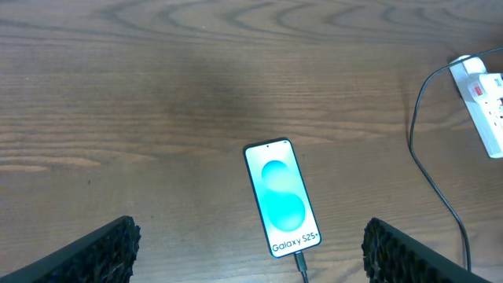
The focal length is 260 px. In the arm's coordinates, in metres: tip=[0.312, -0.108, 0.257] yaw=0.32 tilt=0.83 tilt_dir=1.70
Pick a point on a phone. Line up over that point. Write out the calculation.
Phone: at (284, 203)
Going straight down, the gripper lands at: (211, 234)
Gap right in the image ≈ 0.099 m
Gap up in the image ≈ 0.041 m
Image right, in the arm's axes = (cos(yaw), sin(yaw)) = (cos(0.32), sin(0.32)) = (0.949, 0.315)
Image up, in the arm's axes = (-sin(yaw), cos(yaw)) = (-0.315, 0.949)
Move = gap right × image right + gap up × image up = 0.099 × (0.949, 0.315) + 0.041 × (-0.315, 0.949) = (0.081, 0.070) m
Target = tip + move = (0.312, -0.108) + (0.081, 0.070) = (0.393, -0.038) m
Distance to move = √(0.081² + 0.070²) = 0.107 m
Lined up to begin with (within 0.02 m)? 0.107 ≥ 0.02, so no
